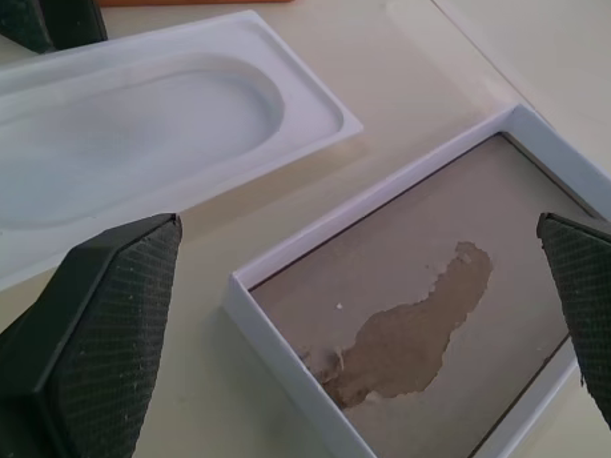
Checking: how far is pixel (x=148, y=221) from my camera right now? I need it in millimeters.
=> Depth: 93 mm.
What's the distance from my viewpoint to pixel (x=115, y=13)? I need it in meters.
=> About 0.245 m from the camera.
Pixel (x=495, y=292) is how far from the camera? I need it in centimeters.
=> About 21.5 cm from the camera.
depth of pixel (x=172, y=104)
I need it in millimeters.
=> Around 230 mm.
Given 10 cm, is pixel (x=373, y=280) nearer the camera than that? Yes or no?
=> No
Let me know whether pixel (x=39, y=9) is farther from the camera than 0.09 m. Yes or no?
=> Yes
